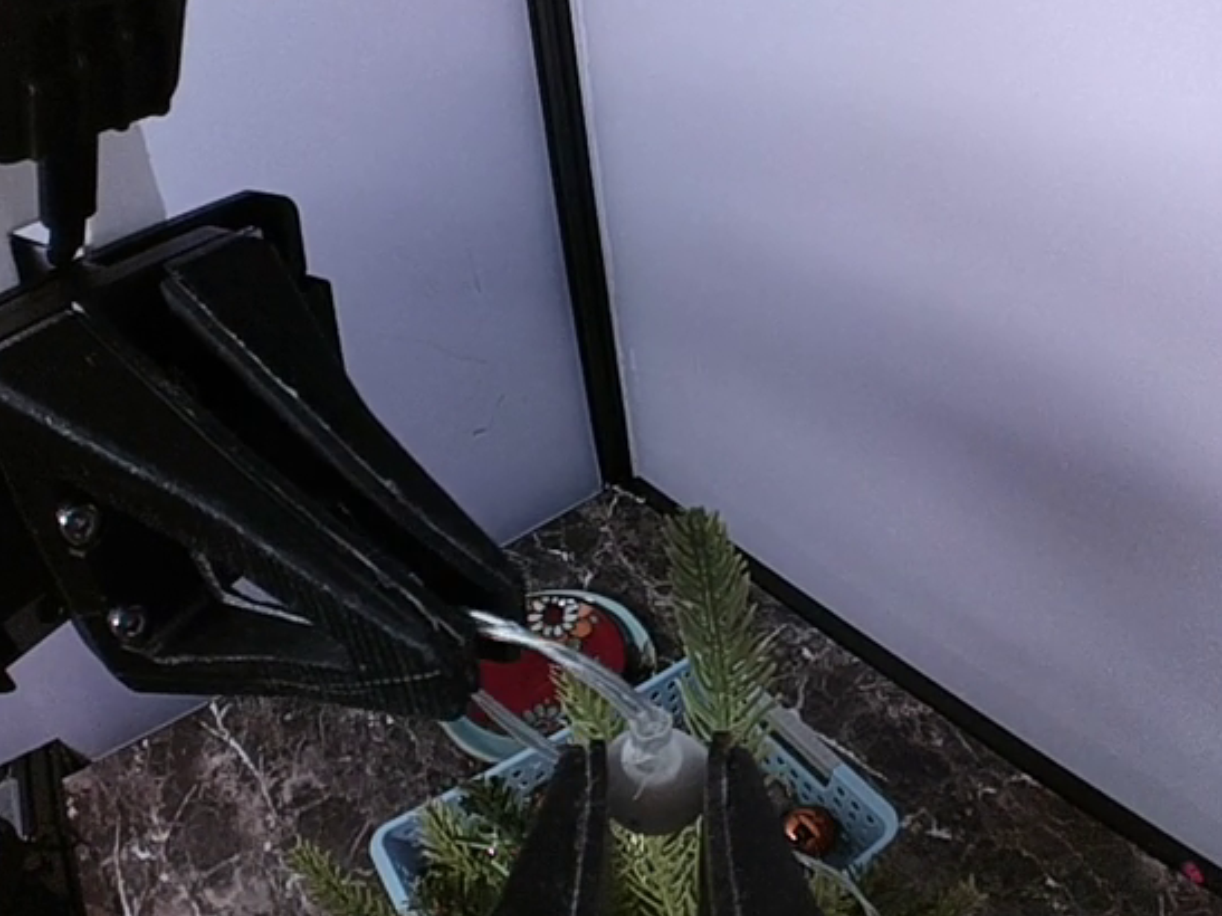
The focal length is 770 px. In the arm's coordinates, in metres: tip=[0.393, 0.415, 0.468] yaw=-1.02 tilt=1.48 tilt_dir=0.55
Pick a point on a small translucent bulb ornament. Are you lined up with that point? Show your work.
Small translucent bulb ornament: pixel (655, 783)
Where the gripper would land if it went straight down: below the image
Offset right in the image ≈ 0.001 m
Offset up in the image ≈ -0.008 m, ignoring height (the point only appears above the landing spot because of the viewpoint)
Image right, in the arm's axes = (cos(yaw), sin(yaw)) = (cos(-1.02), sin(-1.02)) = (0.523, -0.852)
Image up, in the arm's axes = (-sin(yaw), cos(yaw)) = (0.852, 0.523)
Move = offset right × image right + offset up × image up = 0.001 × (0.523, -0.852) + (-0.008) × (0.852, 0.523) = (-0.006, -0.005) m
Goal = tip + move = (0.393, 0.415) + (-0.006, -0.005) = (0.387, 0.410) m
Distance to move = √((-0.006)² + (-0.005)²) = 0.008 m
Lined up (within 0.02 m)? 0.008 < 0.02, so yes
